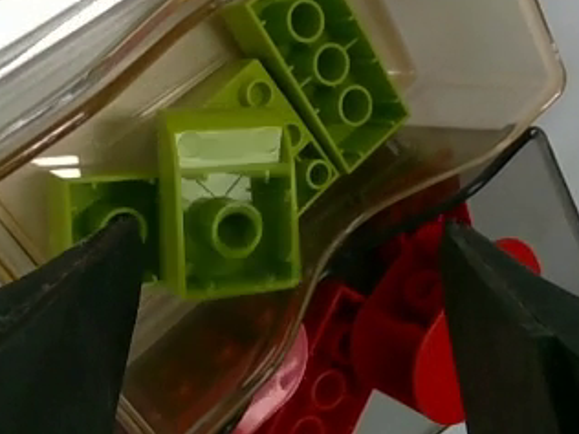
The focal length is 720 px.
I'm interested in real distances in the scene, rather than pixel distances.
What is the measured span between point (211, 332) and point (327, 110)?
7.6 cm

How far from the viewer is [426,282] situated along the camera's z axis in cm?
22.5

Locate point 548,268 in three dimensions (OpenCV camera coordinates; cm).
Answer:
(9.3, 1.8, 25.7)

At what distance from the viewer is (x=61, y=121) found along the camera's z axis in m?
0.143

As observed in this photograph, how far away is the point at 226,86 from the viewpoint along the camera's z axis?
20.4 centimetres

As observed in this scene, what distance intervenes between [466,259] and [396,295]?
10.7cm

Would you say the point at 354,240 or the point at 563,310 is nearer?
the point at 563,310

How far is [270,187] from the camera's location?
18.6cm

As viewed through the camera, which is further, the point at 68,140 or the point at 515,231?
the point at 515,231

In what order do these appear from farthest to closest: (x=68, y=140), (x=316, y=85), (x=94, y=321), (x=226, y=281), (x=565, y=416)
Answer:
(x=316, y=85)
(x=68, y=140)
(x=226, y=281)
(x=94, y=321)
(x=565, y=416)

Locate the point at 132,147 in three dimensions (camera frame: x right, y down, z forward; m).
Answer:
(-0.046, -0.021, 0.214)

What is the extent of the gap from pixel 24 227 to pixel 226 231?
61 mm

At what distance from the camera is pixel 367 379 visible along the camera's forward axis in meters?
0.232

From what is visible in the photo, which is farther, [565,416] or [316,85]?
[316,85]

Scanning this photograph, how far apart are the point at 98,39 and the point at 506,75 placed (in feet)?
0.421

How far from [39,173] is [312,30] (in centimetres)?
9.0

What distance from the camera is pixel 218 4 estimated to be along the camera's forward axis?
17.8 centimetres

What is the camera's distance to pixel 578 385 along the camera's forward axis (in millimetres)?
72

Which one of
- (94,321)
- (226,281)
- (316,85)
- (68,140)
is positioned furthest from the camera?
(316,85)

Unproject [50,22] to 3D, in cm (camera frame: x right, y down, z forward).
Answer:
(-6.7, -5.4, 19.8)

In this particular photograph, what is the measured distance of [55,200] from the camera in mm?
187

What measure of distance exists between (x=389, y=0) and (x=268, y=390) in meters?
0.138

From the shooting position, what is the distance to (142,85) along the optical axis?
0.702 ft
